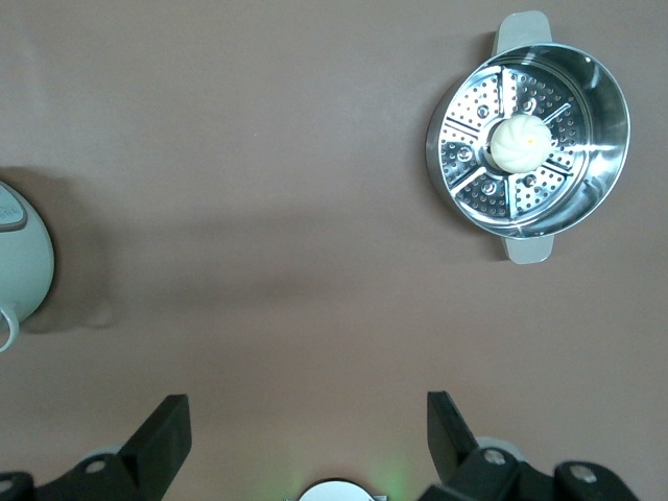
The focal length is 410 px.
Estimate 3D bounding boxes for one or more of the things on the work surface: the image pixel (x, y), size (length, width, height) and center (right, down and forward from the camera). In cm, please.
- metal steamer pot: [532, 141], [24.9, 23.9, 7.7], [25.3, -14.0, 53.8] cm

